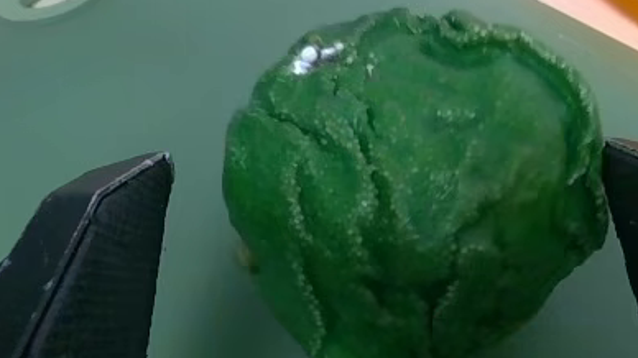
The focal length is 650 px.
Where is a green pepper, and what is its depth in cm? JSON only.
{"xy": [411, 188], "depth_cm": 8.4}
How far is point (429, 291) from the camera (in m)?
0.085
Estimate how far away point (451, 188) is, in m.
0.084
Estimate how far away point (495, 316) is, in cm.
9.0
